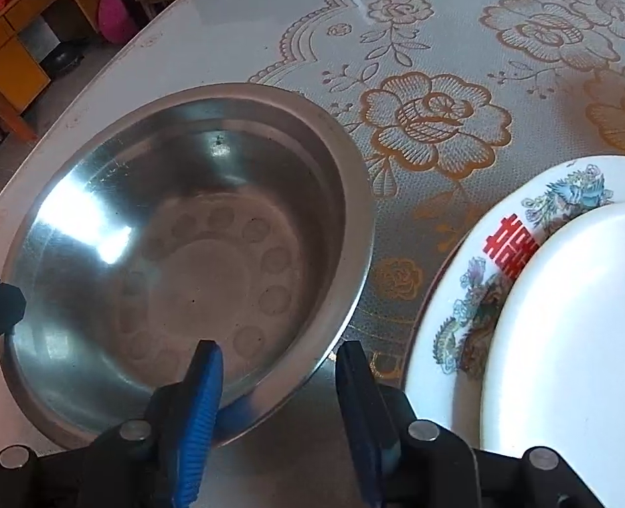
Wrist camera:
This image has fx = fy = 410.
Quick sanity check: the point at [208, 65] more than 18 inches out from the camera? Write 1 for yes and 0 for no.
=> 0
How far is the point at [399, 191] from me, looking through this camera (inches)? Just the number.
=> 7.9
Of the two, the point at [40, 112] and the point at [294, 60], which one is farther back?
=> point at [40, 112]
